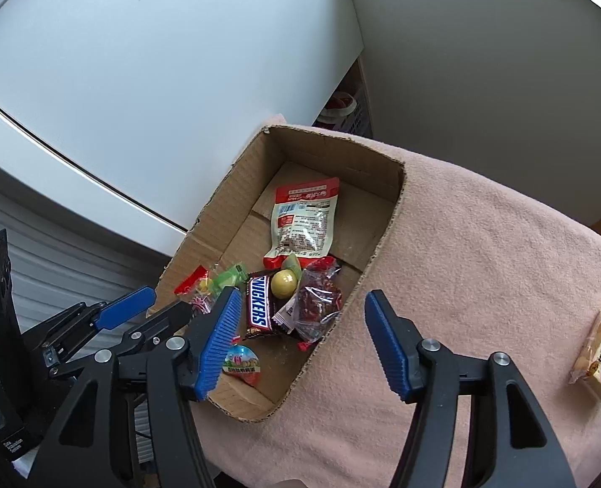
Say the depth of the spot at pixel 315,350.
About 17 cm.
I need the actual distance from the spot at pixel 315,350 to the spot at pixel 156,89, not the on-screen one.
About 29 cm.
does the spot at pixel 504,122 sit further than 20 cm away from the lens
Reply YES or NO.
YES.
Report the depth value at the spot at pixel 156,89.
About 21 cm.
